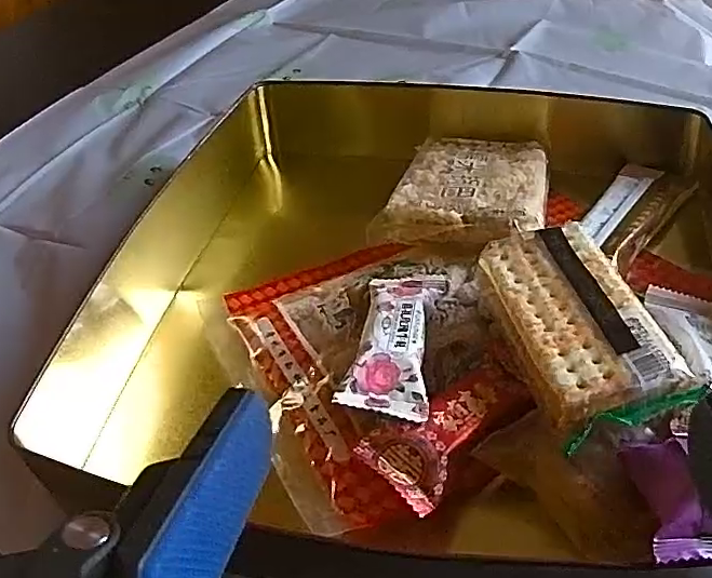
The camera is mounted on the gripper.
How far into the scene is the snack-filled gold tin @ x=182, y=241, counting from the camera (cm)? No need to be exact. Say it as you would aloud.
Thirty-three centimetres.

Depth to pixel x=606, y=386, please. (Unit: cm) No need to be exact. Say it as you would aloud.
Twenty-one centimetres.

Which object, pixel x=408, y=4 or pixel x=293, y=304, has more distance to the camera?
Pixel x=408, y=4.

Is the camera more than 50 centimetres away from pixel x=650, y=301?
No.

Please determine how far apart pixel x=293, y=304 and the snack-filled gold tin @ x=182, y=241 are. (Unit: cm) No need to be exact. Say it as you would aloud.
Seven centimetres.

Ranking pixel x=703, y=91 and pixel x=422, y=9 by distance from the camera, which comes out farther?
Pixel x=422, y=9.

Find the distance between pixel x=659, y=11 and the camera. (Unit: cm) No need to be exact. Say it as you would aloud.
Fifty-four centimetres.

